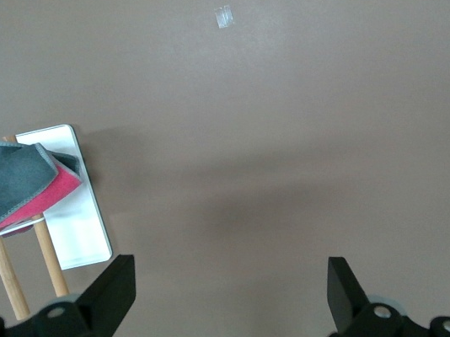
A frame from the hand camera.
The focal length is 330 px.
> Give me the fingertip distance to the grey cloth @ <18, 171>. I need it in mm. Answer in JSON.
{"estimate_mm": 379}
